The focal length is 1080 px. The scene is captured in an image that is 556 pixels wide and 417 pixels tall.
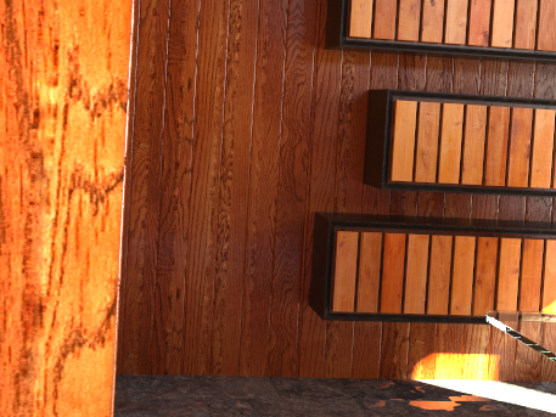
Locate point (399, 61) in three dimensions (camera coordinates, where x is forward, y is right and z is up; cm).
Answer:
(443, 50, 61)

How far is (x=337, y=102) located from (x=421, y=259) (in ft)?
2.41

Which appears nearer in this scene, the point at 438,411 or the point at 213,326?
the point at 438,411

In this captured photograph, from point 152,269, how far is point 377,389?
1.03 m

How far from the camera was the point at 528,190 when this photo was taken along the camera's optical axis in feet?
14.0

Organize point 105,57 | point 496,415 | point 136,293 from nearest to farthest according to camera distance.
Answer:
point 105,57, point 496,415, point 136,293

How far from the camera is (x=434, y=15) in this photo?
4.10 meters

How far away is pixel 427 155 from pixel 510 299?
2.19 ft

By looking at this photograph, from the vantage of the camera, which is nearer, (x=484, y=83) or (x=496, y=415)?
(x=496, y=415)

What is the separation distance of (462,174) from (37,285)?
3.43 metres

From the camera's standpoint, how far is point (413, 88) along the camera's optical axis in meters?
4.45

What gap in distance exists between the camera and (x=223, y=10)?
4296 millimetres

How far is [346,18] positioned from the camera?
161 inches

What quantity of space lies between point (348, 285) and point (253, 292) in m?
0.46

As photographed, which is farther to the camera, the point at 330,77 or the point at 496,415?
the point at 330,77

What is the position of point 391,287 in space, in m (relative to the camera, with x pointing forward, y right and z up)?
(4.19, 0.44, -0.30)

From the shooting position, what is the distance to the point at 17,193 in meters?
0.88

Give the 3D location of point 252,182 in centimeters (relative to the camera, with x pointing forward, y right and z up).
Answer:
(439, -10, 10)

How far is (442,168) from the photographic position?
4.17 m

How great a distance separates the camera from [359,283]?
4.17m

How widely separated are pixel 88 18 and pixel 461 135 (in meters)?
3.44

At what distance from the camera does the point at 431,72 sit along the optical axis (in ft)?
14.6

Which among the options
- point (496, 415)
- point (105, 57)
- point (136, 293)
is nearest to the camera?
point (105, 57)
